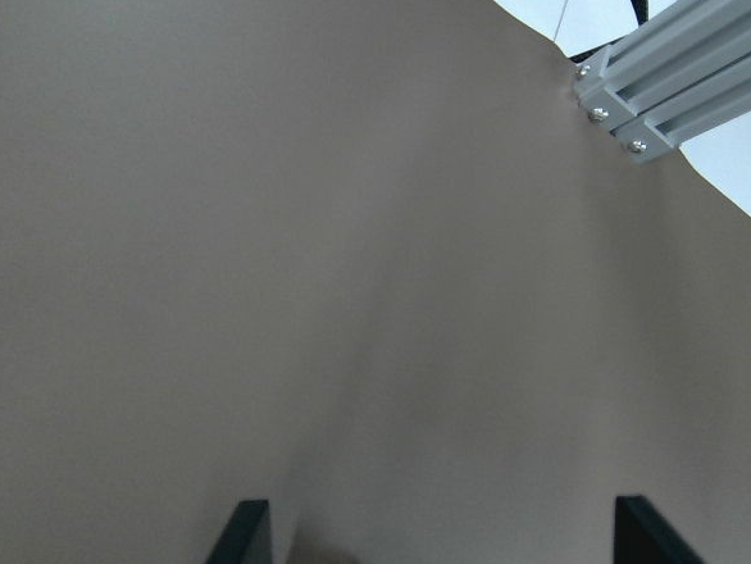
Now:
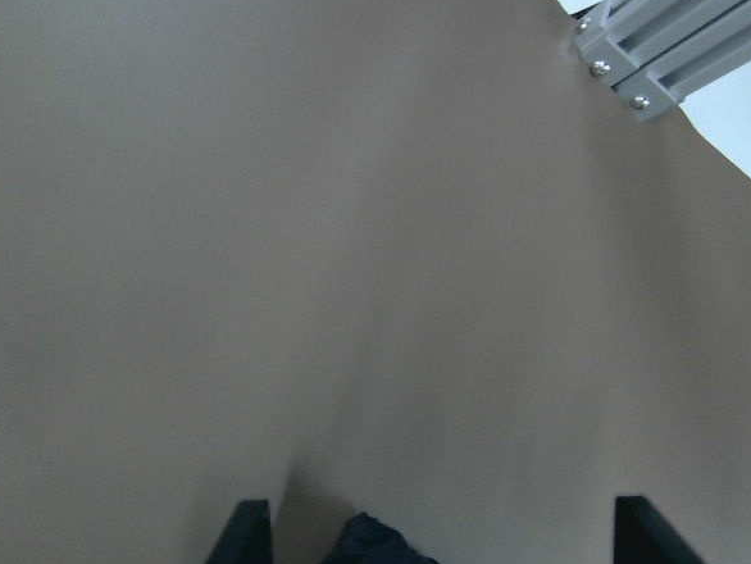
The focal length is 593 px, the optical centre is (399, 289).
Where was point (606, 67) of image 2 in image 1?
[605, 113]
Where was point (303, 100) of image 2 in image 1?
[308, 162]
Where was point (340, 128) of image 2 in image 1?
[343, 188]
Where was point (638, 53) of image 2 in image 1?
[636, 102]
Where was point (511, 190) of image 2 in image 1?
[510, 240]
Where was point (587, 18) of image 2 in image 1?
[586, 65]
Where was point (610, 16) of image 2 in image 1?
[609, 66]
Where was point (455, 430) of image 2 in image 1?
[452, 480]
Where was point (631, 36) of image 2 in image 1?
[629, 86]
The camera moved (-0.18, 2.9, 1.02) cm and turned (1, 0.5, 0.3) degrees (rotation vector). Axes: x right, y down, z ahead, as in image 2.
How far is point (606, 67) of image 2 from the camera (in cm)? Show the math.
Match in image 1: (605, 113)
Lens distortion: small
Without the rotation = (605, 113) rotated by (-1, -0.5, -0.3) degrees = (597, 124)
Shift in y = 124 - 67 = 57 px
Pixels from centre = 124 - 289 = -165 px
Depth = (focal length * move down - pixels from centre * move ahead) / shift = (593 * 2.9 - (-165) * 1.02) / 57 = (1719.7 - (-168.3)) / 57 = 1888 / 57 = 33.1 cm
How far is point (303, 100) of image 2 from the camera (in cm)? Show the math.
Match in image 1: (308, 162)
Lens distortion: small
Without the rotation = (308, 162) rotated by (-1, -0.5, -0.3) degrees = (302, 173)
Shift in y = 173 - 100 = 73 px
Pixels from centre = 173 - 289 = -116 px
Depth = (focal length * move down - pixels from centre * move ahead) / shift = (593 * 2.9 - (-116) * 1.02) / 73 = (1719.7 - (-118.32)) / 73 = 1838.02 / 73 = 25.2 cm
